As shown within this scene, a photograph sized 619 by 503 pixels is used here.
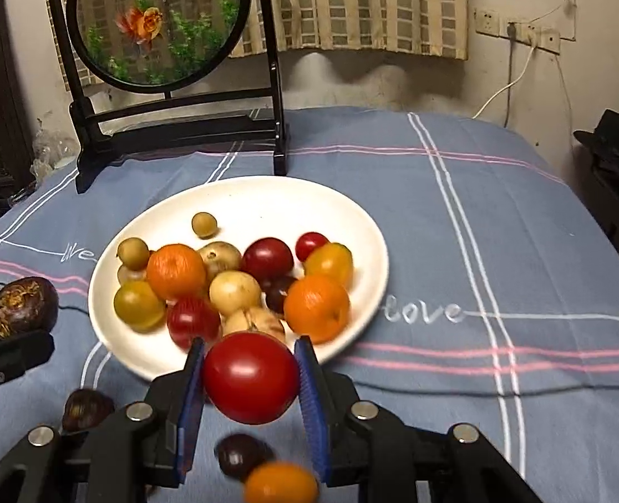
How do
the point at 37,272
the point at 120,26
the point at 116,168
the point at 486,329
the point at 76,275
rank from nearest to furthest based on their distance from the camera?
the point at 486,329, the point at 76,275, the point at 37,272, the point at 120,26, the point at 116,168

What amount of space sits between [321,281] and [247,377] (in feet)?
0.434

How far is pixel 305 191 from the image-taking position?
35.7cm

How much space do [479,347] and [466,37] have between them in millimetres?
910

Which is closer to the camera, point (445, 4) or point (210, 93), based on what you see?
point (210, 93)

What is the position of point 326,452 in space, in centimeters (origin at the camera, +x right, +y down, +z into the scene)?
(0.5, 4.3, 6.5)

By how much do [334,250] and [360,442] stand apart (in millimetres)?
198

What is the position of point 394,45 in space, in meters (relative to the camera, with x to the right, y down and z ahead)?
(0.255, -0.560, 0.796)

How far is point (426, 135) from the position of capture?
507 millimetres

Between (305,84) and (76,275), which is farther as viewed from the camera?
(305,84)

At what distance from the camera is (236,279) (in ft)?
0.784

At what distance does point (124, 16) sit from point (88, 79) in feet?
3.033

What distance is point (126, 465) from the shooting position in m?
0.049

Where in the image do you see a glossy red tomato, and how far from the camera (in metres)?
(251,377), 0.097 metres

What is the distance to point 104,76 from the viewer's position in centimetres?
42.3

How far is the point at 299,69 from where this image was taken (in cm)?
100.8

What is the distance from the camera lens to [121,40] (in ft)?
1.288

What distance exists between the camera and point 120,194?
0.423 metres
